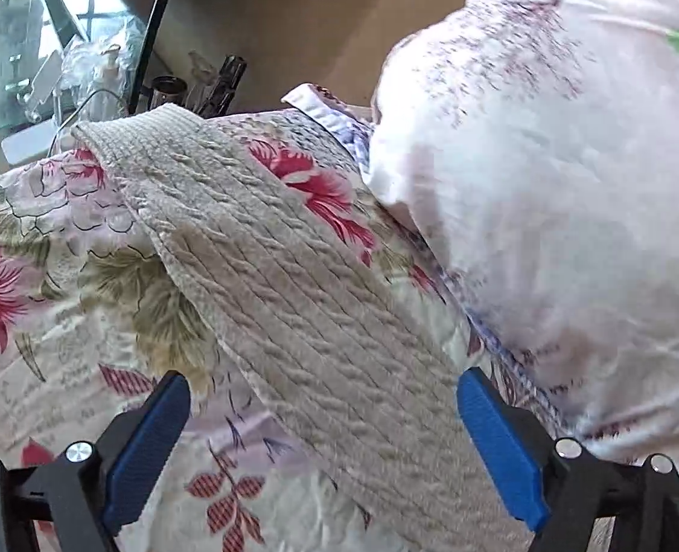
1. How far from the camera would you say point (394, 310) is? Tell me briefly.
The distance from the camera to point (394, 310) is 215 millimetres.
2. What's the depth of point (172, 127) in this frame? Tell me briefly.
Point (172, 127) sits 204 millimetres from the camera.
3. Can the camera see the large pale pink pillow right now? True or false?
true
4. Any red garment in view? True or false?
false
